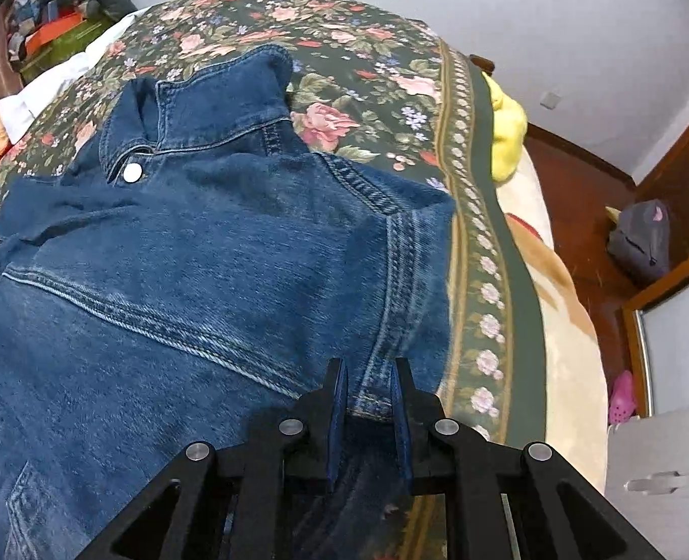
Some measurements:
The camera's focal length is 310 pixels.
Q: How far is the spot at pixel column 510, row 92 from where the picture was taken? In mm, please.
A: 1163
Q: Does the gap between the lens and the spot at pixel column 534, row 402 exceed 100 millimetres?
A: yes
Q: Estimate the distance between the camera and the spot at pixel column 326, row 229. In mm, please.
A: 149
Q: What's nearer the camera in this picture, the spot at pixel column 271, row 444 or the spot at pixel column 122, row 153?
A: spot at pixel column 271, row 444
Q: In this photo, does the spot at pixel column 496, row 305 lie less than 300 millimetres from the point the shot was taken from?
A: yes
